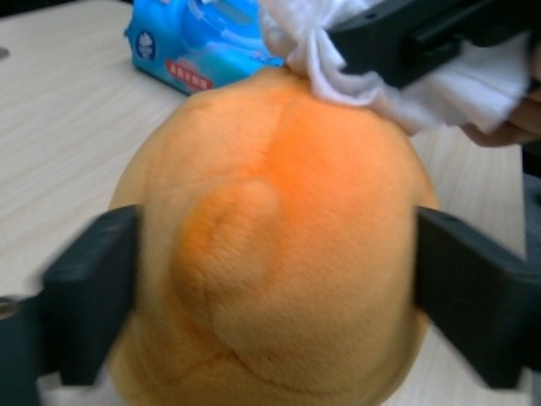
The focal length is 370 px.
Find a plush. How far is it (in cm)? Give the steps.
Location: (276, 181)
Opposite edges: (140, 235), (412, 241)
Apparent size = √((412 − 140)² + (241 − 235)²) = 272 px
Physical size ≈ 6.1 cm
Distance = focal length × physical size ÷ apparent size = 370 × 6.1 ÷ 272 = 8.3 cm
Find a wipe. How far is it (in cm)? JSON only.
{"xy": [472, 90], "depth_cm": 10.5}
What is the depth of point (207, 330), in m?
0.074
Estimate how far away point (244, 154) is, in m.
0.088
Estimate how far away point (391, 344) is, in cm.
8.1
